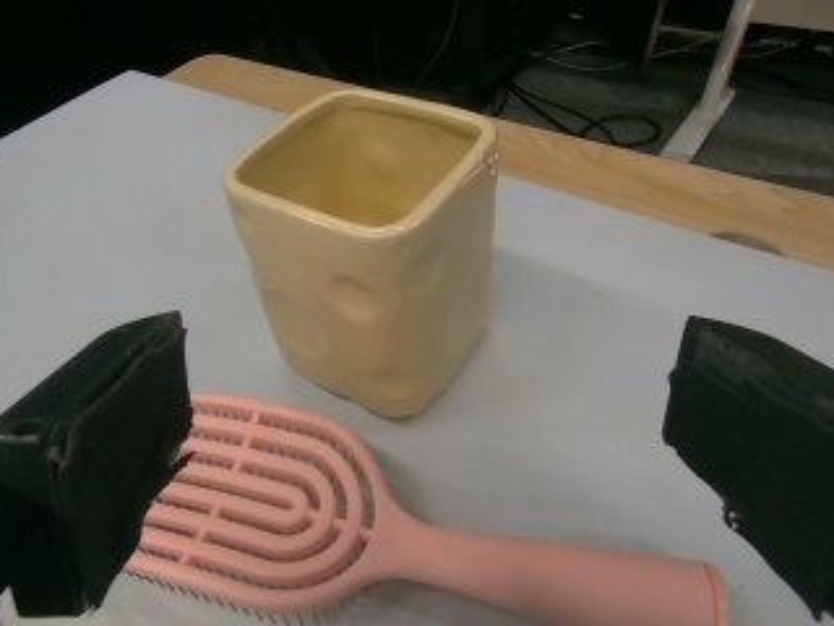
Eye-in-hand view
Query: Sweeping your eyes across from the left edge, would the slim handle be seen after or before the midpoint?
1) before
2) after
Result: 2
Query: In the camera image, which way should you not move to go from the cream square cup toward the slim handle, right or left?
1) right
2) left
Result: 2
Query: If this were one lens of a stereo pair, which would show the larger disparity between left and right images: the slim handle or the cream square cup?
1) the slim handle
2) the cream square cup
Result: 1
